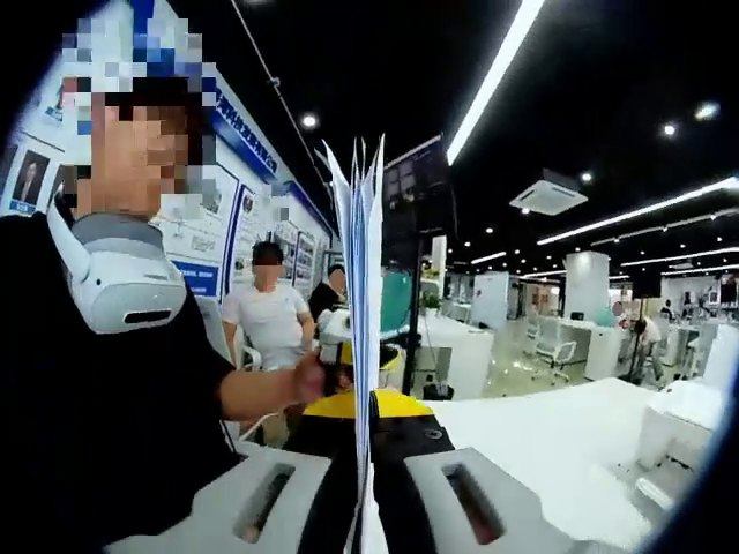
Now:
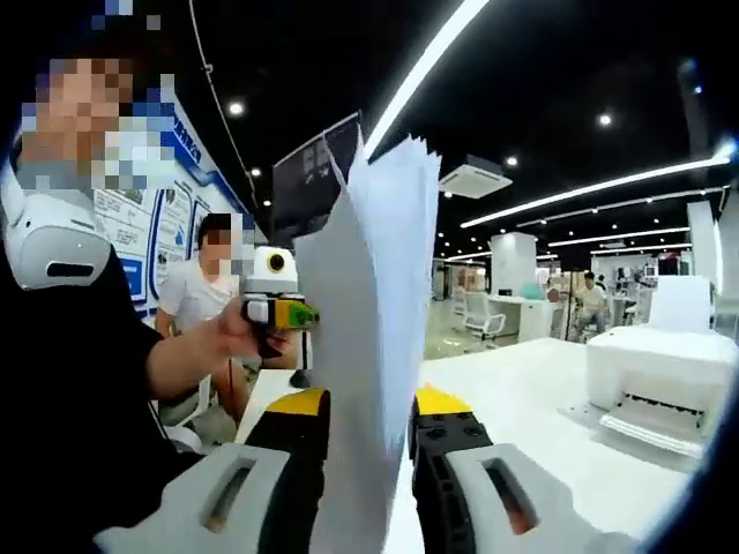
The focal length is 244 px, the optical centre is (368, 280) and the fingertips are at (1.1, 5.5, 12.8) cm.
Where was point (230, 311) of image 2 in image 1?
[306, 362]
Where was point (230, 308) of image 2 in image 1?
[307, 360]
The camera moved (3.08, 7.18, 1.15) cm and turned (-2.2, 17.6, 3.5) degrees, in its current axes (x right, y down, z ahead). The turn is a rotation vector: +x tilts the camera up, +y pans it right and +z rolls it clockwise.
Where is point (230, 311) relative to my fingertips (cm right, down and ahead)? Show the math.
In image 1: (306, 362)
Lens distortion: large, but it has little effect on this depth
With the camera's turn undone = (306, 362) rotated by (2.2, -17.6, -3.5) degrees = (224, 369)
Shift in y = 369 − 311 = 58 px
Pixels from centre = 369 − 280 = 89 px
Depth = (focal length × move down − pixels from centre × move ahead) ÷ shift = (244 × 7.18 − 89 × 1.15) ÷ 58 = (1751.92 − 102.35) ÷ 58 = 1649.57 ÷ 58 = 28.4 cm
Right of the camera ≈ -18.3 cm
Down from the camera ≈ 4.0 cm
From the fingertips = (right, down, depth) − fingertips = (-18.3, 4.0, 28.4) − (1.1, 5.5, 12.8) = (-19.4, -1.5, 15.6) cm
If I closed now, would that point be between the fingertips? no
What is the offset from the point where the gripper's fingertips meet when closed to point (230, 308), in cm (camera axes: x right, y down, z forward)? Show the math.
In image 1: (307, 360)
Lens distortion: large, but it has little effect on this depth
With the camera's turn undone = (307, 360) rotated by (2.2, -17.6, -3.5) degrees = (225, 366)
Shift in y = 366 − 308 = 58 px
Pixels from centre = 366 − 280 = 86 px
Depth = (focal length × move down − pixels from centre × move ahead) ÷ shift = (244 × 7.18 − 86 × 1.15) ÷ 58 = (1751.92 − 98.9) ÷ 58 = 1653.02 ÷ 58 = 28.5 cm
Right of the camera ≈ -18.4 cm
Down from the camera ≈ 3.7 cm
From the fingertips = (right, down, depth) − fingertips = (-18.4, 3.7, 28.5) − (1.1, 5.5, 12.8) = (-19.5, -1.8, 15.7) cm
If I closed now, would that point be between the fingertips? no
